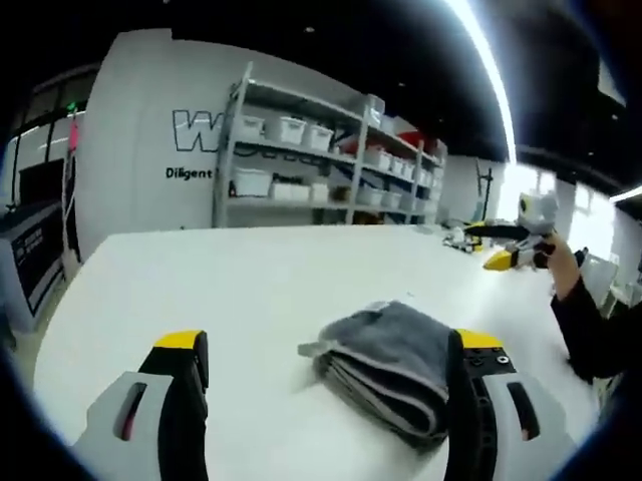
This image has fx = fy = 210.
From where the picture was taken, the white desk @ (241, 292) is about 35.5 centimetres away.
From where the picture was taken, the gray towel @ (386, 364) is about 16.8 centimetres away.
From where the picture was taken, point (462, 302) is about 42.2 centimetres away.
